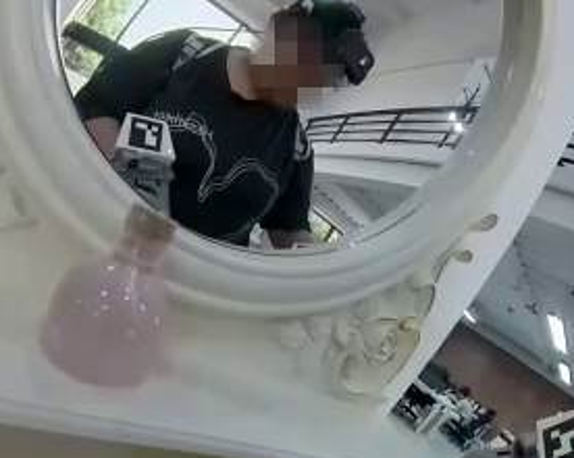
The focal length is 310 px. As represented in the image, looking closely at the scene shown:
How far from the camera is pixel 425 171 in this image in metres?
3.380

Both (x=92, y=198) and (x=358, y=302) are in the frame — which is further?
(x=358, y=302)

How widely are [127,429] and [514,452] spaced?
13.69 inches

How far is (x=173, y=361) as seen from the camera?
0.776 feet

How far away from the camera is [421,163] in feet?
11.564

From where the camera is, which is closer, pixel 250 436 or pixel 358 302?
pixel 250 436

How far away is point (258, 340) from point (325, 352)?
8.9 centimetres

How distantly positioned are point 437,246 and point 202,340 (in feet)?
0.915

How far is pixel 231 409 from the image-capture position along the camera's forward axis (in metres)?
0.214

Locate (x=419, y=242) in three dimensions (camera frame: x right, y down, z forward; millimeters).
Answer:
(145, 9, 341)

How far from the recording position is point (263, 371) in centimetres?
29.9

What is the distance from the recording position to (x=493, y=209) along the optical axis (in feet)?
1.245

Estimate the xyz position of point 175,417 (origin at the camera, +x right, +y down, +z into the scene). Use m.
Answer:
(-0.074, 0.115, 0.168)

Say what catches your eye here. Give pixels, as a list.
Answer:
- ornate mirror (298, 28)

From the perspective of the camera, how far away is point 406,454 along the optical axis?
1.007 ft

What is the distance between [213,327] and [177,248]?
82 mm

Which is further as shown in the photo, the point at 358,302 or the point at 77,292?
the point at 358,302

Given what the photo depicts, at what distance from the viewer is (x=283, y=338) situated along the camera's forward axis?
1.002ft
